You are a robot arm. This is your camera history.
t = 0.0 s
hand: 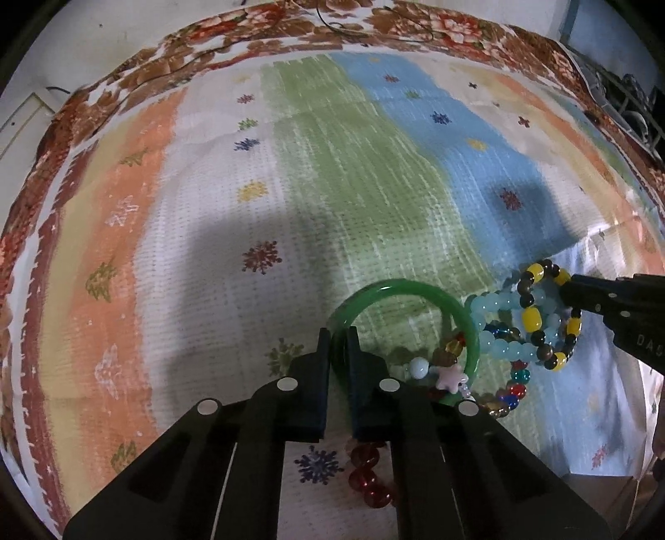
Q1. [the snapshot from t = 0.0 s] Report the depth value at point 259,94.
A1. 9.2 inches

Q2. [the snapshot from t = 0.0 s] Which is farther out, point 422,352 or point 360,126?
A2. point 360,126

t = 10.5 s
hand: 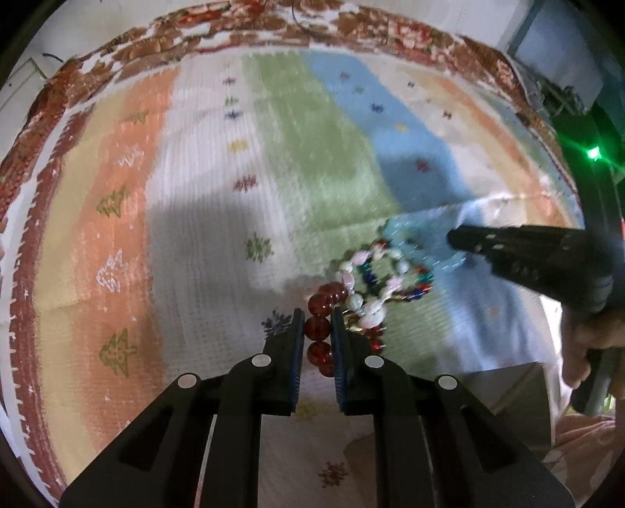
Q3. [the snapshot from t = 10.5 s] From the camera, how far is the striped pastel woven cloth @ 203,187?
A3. 7.3 inches

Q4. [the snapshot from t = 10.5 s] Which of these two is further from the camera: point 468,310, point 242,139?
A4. point 242,139

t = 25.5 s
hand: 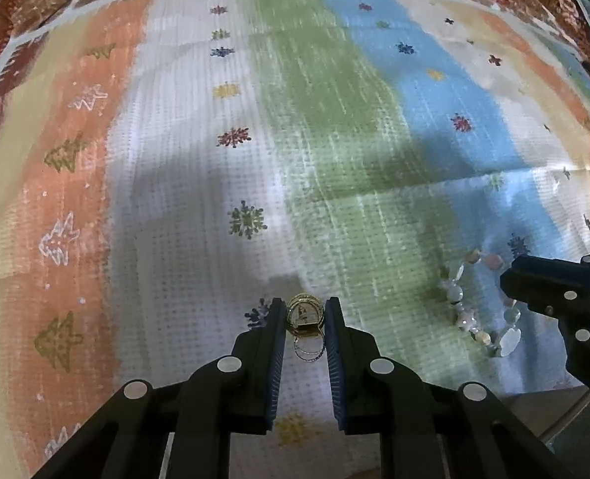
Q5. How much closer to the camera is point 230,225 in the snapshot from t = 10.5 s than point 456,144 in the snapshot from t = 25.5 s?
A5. 1.5 inches

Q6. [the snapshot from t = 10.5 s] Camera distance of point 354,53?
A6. 14.9 inches

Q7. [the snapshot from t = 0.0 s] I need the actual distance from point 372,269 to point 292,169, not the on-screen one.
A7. 3.8 inches

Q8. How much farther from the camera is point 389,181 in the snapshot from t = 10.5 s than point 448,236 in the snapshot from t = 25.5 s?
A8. 1.5 inches

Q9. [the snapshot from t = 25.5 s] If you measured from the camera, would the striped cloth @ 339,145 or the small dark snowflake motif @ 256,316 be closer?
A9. the small dark snowflake motif

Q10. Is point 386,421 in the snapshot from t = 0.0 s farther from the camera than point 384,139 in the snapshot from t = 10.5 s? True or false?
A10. false

